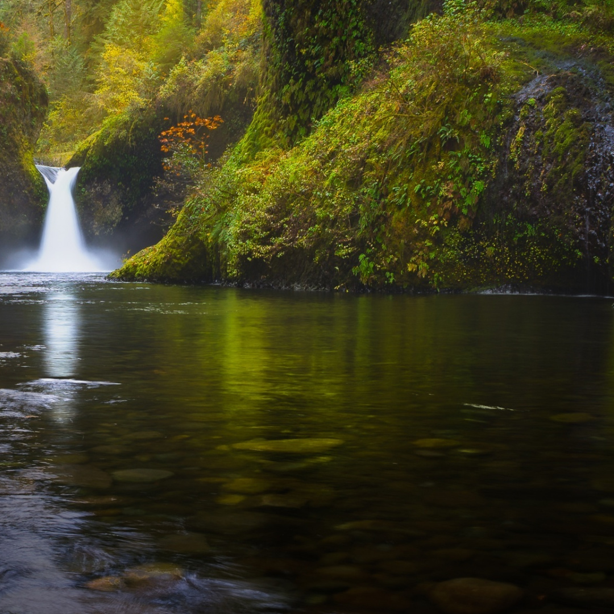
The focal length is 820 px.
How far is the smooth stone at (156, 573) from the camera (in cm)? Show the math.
Edges: (121, 576), (183, 570)
Real span ≈ 16.6 cm
Span in the image = sqrt((183 - 121)^2 + (576 - 570)^2) = 62 px
Distance = focal length * real span / span in the image = 820 * 16.6 / 62 = 219.5 cm
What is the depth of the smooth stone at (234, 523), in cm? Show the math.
Edges: (186, 521), (270, 521)
Real span ≈ 26.9 cm
Span in the image = 270 - 186 = 84 px
Distance = focal length * real span / span in the image = 820 * 26.9 / 84 = 262.6 cm
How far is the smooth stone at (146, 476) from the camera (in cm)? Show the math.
Edges: (111, 474), (172, 474)
Real span ≈ 23.4 cm
Span in the image = 172 - 111 = 61 px
Distance = focal length * real span / span in the image = 820 * 23.4 / 61 = 314.6 cm
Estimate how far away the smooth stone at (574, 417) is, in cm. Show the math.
Edges: (549, 418), (593, 418)
Real span ≈ 22.4 cm
Span in the image = 593 - 549 = 44 px
Distance = focal length * real span / span in the image = 820 * 22.4 / 44 = 417.5 cm
